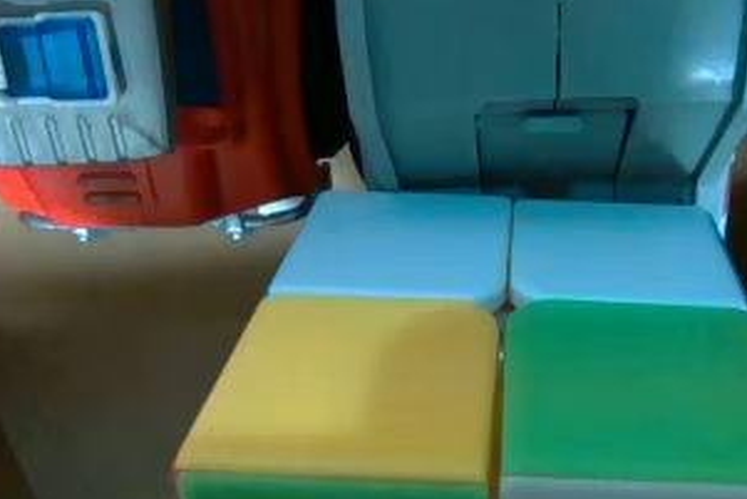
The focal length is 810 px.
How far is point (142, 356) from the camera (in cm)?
18.3
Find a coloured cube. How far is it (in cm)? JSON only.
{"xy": [388, 244], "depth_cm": 8.3}
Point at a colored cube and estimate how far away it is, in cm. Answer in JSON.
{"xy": [658, 467], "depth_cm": 5.9}
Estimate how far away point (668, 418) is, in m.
0.063
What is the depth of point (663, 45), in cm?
8.4
